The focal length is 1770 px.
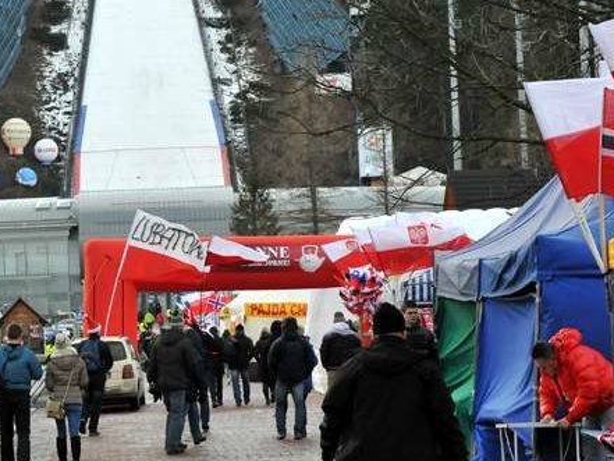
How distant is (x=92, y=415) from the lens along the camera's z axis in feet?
75.8

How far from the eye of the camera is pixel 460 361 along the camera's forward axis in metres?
16.7

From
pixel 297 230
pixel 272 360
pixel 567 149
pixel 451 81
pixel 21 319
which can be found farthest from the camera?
pixel 297 230

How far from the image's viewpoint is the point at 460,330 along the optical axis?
1662 cm

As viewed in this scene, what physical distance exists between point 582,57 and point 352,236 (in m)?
15.1

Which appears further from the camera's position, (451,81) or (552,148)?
(451,81)

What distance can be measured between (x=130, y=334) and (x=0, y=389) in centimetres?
1503

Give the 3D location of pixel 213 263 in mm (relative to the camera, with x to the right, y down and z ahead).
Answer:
(-1700, 609, 32300)

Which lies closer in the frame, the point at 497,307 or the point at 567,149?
the point at 567,149

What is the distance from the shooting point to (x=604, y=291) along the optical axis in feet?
43.5

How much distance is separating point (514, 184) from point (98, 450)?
1530cm

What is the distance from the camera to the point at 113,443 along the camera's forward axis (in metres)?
21.7

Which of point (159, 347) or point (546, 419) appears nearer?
point (546, 419)

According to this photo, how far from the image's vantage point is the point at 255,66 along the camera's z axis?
58.8 ft

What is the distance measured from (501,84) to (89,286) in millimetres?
17520

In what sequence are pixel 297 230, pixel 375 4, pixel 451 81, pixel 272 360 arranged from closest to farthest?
pixel 375 4
pixel 451 81
pixel 272 360
pixel 297 230

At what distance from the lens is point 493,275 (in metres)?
14.4

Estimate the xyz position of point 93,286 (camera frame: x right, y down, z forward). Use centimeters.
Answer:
(-372, 97, 3097)

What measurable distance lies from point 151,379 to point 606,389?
8095mm

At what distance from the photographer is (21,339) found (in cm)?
1728

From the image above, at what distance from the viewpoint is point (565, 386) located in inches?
481

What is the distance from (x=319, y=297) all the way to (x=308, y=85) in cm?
1925

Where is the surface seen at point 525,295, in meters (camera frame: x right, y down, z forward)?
(1.72, 0.51, 13.90)
